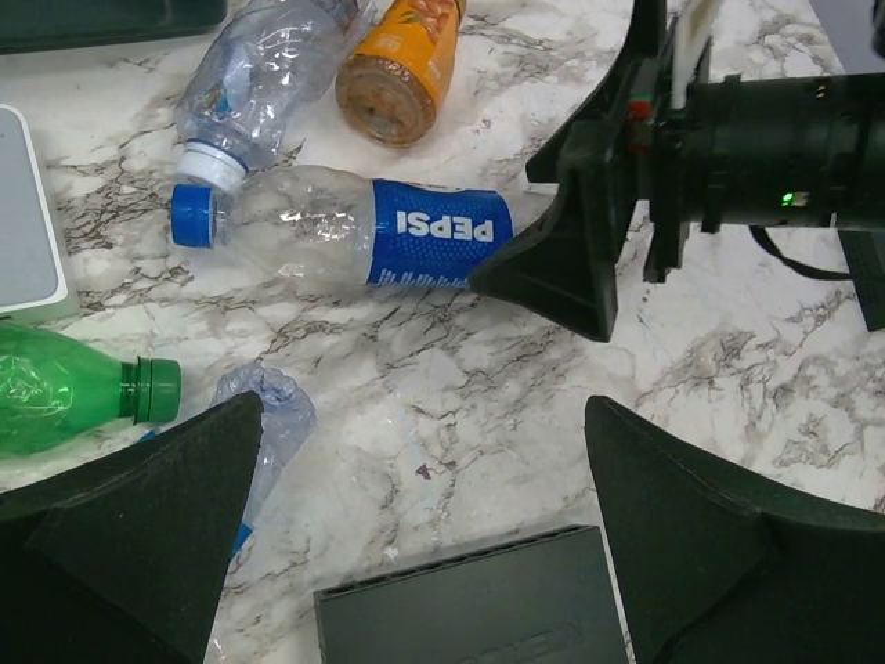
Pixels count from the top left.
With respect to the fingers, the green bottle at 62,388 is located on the left.
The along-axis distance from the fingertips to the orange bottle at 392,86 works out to 22.3 cm.
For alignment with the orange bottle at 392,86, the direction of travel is left.
